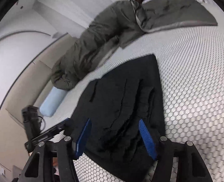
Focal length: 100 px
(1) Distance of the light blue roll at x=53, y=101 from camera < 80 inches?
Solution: Yes.
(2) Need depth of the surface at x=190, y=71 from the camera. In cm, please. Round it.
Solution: 16 centimeters.
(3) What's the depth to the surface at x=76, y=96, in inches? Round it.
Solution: 25 inches.
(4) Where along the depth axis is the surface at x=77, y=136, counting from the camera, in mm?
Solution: 77 millimeters.
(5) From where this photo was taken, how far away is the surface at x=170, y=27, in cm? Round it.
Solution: 35 centimeters.
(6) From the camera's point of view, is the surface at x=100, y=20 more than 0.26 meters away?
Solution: Yes.
